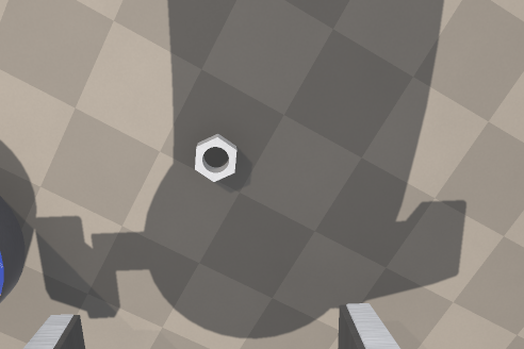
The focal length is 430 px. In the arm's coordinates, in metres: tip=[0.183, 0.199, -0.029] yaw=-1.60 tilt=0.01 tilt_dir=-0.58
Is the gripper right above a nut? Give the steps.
Nut: at (215, 170)
Spot straight below the gripper: (214, 295)
Offset right in the image ≈ 0.003 m
Offset up in the image ≈ 0.049 m
Image right, in the arm's axes = (cos(yaw), sin(yaw)) = (cos(-1.60), sin(-1.60)) = (-0.029, -1.000)
Image up, in the arm's axes = (-sin(yaw), cos(yaw)) = (1.000, -0.029)
Move = offset right × image right + offset up × image up = 0.003 × (-0.029, -1.000) + 0.049 × (1.000, -0.029) = (0.049, -0.004) m
Target = tip + move = (0.183, 0.199) + (0.049, -0.004) = (0.232, 0.195) m
Length of the move = √(0.049² + (-0.004)²) = 0.049 m
Lined up (within 0.02 m)? 0.049 ≥ 0.02, so no
